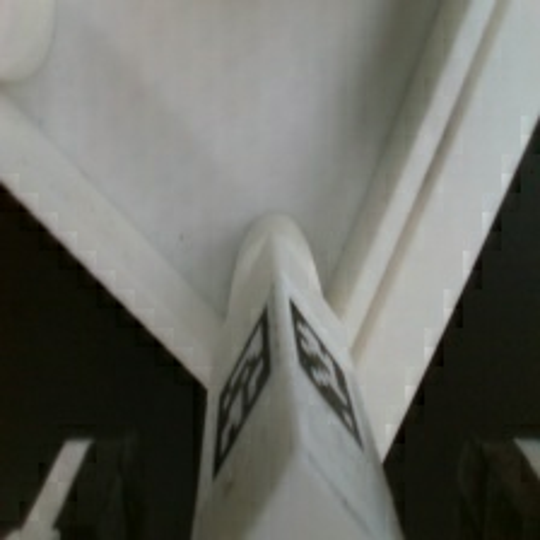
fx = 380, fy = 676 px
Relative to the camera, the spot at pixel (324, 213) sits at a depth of 0.15 meters.
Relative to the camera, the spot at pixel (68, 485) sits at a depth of 0.07 meters.
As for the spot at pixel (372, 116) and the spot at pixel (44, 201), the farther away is the spot at pixel (372, 116).
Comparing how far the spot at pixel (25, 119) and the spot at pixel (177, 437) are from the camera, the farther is the spot at pixel (177, 437).
